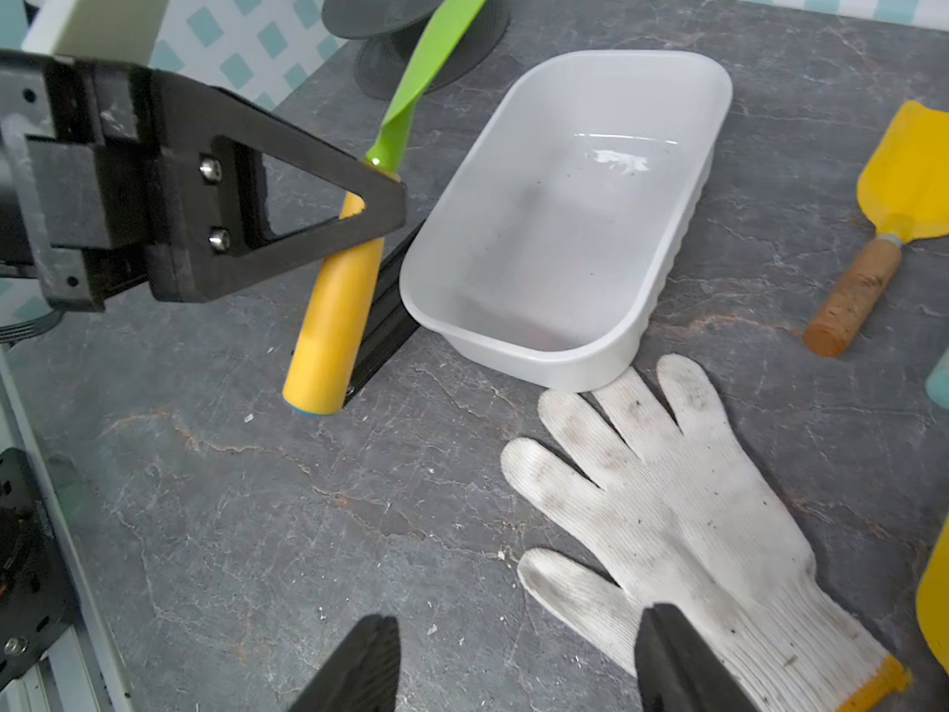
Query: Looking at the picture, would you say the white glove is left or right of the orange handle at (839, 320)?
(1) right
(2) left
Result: 2
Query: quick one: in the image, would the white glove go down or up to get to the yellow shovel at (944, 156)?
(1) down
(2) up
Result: 2
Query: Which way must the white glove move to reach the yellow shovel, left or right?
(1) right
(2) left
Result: 1
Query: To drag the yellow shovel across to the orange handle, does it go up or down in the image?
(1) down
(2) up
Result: 1
